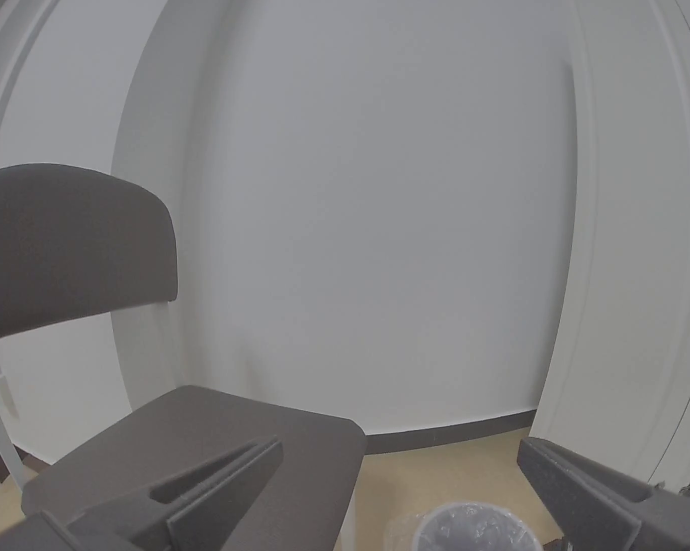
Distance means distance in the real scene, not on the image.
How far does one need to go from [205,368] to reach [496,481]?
99.1 cm

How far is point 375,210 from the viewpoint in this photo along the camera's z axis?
0.71m

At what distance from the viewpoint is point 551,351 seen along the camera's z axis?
79.3cm

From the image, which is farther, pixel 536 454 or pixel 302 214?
pixel 302 214

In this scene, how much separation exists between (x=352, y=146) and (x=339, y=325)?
1.629ft

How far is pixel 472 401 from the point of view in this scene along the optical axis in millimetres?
787

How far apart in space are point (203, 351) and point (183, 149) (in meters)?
0.56

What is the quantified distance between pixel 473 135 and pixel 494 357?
748 millimetres

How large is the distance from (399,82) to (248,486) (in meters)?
0.91

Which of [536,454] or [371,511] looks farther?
[371,511]

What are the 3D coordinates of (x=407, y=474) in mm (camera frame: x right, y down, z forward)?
(180, 643, 673)

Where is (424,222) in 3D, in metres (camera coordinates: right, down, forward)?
(0.221, -0.157, 0.720)

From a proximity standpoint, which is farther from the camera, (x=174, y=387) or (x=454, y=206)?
(x=454, y=206)

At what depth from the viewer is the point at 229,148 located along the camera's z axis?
0.67m

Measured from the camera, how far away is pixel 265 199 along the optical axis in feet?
2.26

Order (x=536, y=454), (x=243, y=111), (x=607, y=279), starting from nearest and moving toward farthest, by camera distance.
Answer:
(x=536, y=454) → (x=607, y=279) → (x=243, y=111)

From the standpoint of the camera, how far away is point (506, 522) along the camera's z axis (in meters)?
0.28

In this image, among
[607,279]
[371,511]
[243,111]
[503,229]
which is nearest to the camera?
[607,279]

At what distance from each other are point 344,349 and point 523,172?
0.83 m

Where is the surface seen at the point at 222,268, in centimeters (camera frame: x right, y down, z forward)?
(-33.5, -2.5, 69.7)

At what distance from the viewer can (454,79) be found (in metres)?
0.68

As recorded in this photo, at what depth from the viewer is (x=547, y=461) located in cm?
5.1

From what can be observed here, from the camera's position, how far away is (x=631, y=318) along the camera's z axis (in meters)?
0.34
